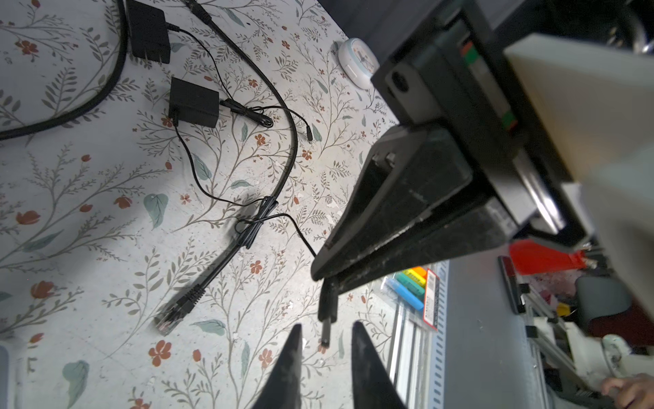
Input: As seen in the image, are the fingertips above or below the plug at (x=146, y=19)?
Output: The fingertips appear below the plug at (x=146, y=19) in the image.
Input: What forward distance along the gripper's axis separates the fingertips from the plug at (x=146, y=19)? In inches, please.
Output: Still 10.0 in.
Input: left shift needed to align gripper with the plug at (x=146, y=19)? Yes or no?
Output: yes
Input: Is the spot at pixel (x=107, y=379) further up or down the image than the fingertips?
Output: In the image, the spot at pixel (x=107, y=379) appears further down.
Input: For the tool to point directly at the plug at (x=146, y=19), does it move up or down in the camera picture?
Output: Up, in the image.
